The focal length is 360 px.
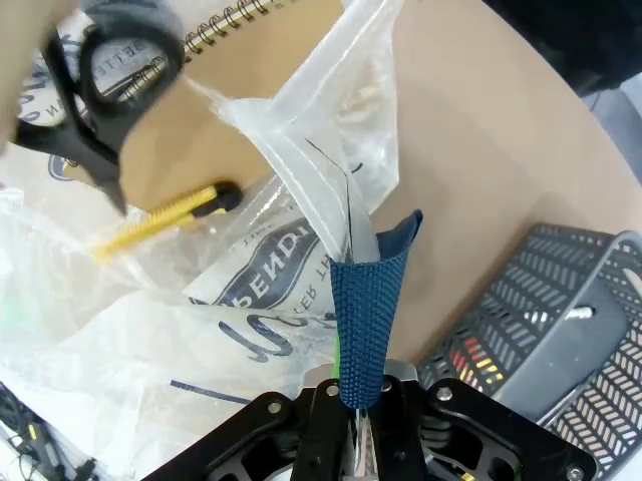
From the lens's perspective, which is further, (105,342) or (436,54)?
(105,342)

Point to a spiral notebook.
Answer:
(212, 111)

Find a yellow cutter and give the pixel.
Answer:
(166, 219)

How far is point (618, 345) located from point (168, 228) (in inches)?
20.00

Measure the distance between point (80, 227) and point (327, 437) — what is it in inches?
13.12

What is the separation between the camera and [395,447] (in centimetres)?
7.6

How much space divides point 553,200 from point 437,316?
16.1 centimetres

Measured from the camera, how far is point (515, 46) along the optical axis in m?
0.27

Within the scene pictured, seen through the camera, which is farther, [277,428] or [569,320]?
[569,320]

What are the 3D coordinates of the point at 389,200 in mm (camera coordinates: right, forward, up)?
(59, 308, 41)

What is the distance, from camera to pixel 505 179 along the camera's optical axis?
0.30 metres

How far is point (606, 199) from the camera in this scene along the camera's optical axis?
29.5 cm

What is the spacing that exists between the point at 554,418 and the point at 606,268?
0.664 ft

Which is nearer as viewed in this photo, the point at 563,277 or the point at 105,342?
the point at 563,277

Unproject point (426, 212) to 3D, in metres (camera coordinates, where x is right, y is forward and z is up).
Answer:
(0.092, 0.309, 0.031)

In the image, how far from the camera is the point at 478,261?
315mm

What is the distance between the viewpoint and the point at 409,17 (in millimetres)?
273

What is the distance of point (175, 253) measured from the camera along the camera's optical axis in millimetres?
302

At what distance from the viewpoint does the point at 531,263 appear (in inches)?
10.51

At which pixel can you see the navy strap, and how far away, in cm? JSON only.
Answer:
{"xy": [366, 302], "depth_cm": 9.0}
